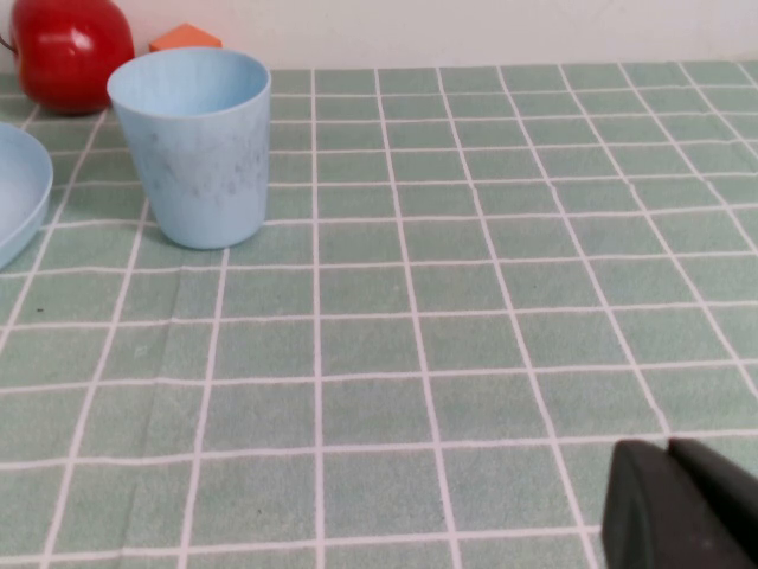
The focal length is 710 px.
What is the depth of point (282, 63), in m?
0.57
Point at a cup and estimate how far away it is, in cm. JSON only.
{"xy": [193, 106], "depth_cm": 39.6}
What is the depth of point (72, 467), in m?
0.29
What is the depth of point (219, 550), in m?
0.26
